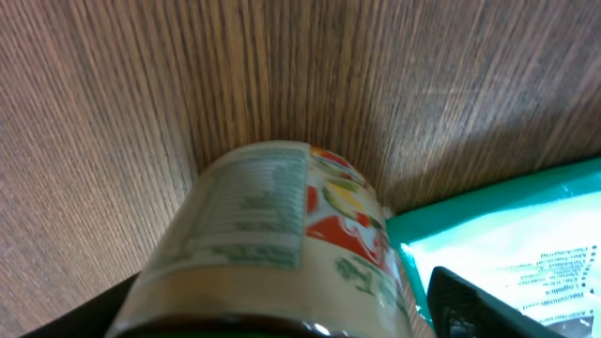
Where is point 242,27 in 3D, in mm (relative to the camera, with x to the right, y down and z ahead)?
(-14, -37, 80)

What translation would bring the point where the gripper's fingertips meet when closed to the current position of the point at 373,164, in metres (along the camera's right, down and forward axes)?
(0.025, -0.036, 0.005)

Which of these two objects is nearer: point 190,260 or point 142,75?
point 190,260

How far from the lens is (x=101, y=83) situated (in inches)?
3.60

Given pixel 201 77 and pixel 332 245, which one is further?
pixel 201 77

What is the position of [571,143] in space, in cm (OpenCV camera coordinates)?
(8.2, -0.8, 9.0)

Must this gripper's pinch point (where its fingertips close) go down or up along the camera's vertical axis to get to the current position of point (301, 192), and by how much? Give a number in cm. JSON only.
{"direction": "up", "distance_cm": 2.9}

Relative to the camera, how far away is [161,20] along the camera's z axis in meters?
0.080

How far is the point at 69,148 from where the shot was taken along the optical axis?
106 millimetres

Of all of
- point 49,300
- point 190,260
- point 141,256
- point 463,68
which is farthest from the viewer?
point 49,300

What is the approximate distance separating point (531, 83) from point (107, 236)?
0.161 metres

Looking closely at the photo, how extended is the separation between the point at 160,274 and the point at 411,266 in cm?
8.2

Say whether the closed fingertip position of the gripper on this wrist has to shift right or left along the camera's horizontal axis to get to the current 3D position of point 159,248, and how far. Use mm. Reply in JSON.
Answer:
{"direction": "left", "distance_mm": 33}

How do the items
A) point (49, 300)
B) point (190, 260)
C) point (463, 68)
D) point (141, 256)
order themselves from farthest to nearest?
point (49, 300) → point (141, 256) → point (463, 68) → point (190, 260)

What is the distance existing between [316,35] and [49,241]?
14.5cm

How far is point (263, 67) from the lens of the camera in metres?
0.085

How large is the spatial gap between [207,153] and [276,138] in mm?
25

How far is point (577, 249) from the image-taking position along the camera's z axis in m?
0.096

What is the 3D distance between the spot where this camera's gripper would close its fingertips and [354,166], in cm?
4.0

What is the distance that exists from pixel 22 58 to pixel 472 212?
0.476 feet

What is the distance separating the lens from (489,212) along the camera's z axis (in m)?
0.094

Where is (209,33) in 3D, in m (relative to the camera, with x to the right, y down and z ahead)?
(-0.023, -0.036, 0.081)

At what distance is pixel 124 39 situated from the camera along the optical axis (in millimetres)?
84

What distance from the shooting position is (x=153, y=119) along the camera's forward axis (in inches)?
3.81

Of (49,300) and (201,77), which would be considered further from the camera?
(49,300)

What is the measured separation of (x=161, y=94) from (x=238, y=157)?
0.100 feet

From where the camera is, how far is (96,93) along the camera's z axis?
93 millimetres
